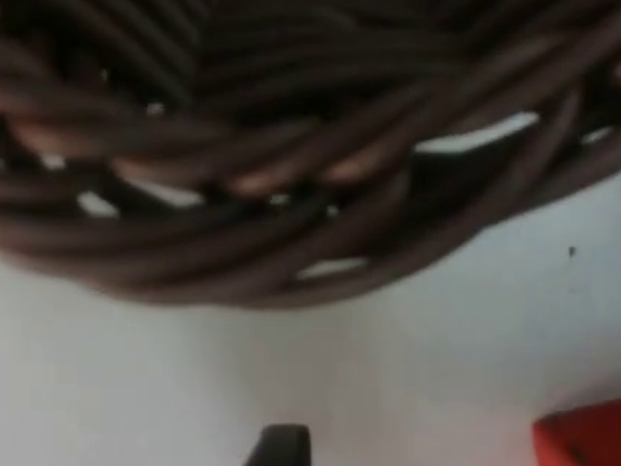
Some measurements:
- the surface at (306, 82) or the surface at (133, 384) in front: The surface at (306, 82).
- 3D dist the surface at (250, 409) to the surface at (354, 322): 0.8 inches.
- the surface at (180, 13)–the surface at (306, 82) distance: 0.7 inches.
